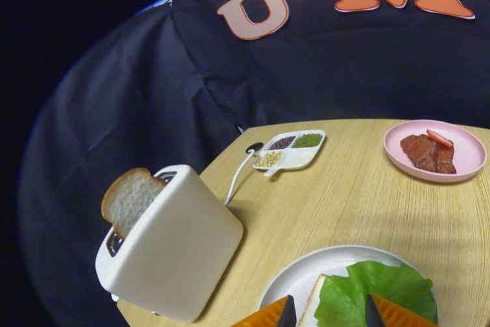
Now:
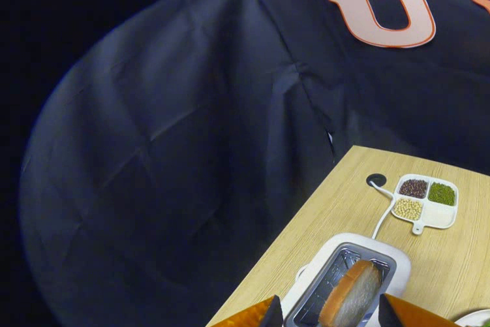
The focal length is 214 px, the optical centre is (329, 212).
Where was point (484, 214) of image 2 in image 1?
[356, 148]
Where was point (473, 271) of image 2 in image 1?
[334, 204]
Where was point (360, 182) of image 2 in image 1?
[241, 152]
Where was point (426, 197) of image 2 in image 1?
[289, 146]
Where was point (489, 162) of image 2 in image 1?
[377, 110]
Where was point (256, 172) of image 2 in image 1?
hidden
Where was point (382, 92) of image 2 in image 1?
[266, 75]
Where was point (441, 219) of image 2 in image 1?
[300, 160]
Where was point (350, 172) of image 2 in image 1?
[236, 148]
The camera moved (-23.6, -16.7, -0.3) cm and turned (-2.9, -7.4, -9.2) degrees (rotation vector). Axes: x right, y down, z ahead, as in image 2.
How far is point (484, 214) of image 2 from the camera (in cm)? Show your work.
Match in image 1: (356, 148)
Lens distortion: too large to triangulate
Depth by eye ~ 41.9 cm
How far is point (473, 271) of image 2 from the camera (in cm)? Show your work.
Match in image 1: (334, 204)
Lens distortion: too large to triangulate
Depth by eye ~ 34.8 cm
